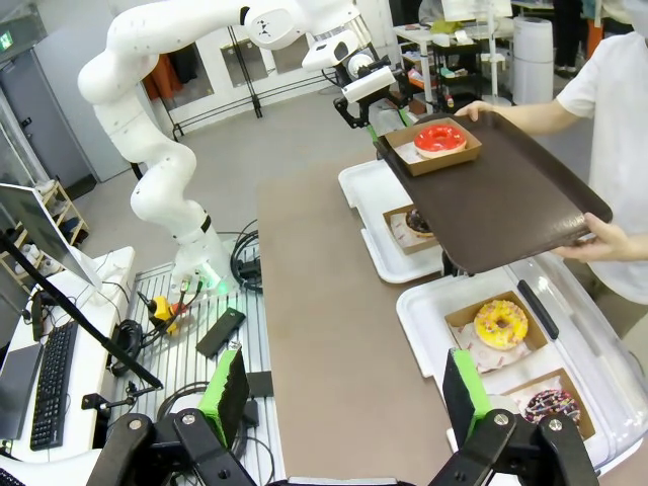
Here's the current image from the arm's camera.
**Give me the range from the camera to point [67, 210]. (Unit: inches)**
Roughly 112.8 in

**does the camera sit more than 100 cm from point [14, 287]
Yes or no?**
Yes

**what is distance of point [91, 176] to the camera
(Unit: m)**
Roughly 4.086 m

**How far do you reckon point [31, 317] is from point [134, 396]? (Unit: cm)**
Roughly 69.4 cm

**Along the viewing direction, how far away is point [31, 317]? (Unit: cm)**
Roughly 103.6 cm

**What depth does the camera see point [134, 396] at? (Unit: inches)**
Roughly 29.8 in

